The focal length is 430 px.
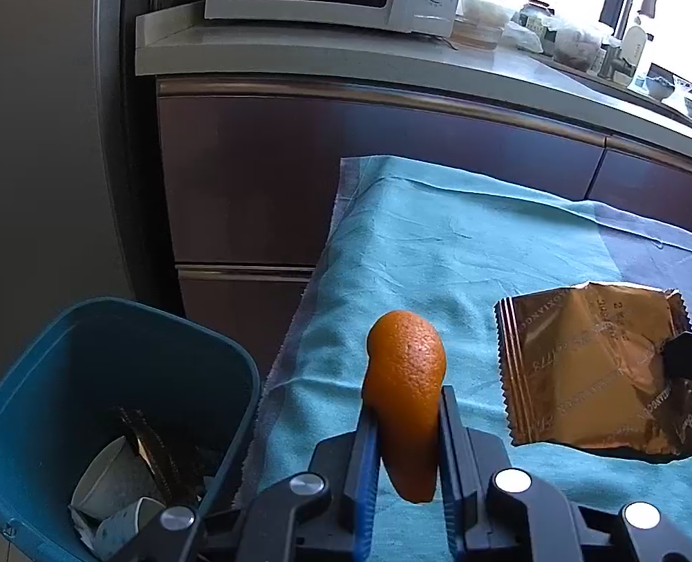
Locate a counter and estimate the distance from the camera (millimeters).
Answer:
(334, 61), 510 millimeters

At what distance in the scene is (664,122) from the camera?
2.028 feet

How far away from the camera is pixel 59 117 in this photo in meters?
0.422

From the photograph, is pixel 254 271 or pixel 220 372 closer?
pixel 220 372

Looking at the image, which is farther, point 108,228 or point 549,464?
point 108,228

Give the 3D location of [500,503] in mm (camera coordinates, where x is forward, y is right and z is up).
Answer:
(70, 29, -43)

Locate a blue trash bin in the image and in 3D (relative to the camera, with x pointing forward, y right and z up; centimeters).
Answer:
[57,365], at (28.0, -23.5, -6.4)

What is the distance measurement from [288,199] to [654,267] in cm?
50.7

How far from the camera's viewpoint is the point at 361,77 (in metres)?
0.526

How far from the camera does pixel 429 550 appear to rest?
0.144 metres

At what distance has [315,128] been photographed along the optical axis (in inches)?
22.52

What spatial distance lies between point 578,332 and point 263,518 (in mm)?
122

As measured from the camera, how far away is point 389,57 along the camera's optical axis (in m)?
0.511

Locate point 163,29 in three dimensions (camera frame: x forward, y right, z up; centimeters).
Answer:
(51.1, -28.5, 36.9)

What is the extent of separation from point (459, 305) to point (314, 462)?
0.614ft

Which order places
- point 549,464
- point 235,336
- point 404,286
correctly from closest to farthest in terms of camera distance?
point 549,464
point 404,286
point 235,336

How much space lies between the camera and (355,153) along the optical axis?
59.9cm

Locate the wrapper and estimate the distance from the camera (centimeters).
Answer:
(596, 372), 12.8 centimeters

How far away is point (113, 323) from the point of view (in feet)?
1.000

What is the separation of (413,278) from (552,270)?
12.0 centimetres
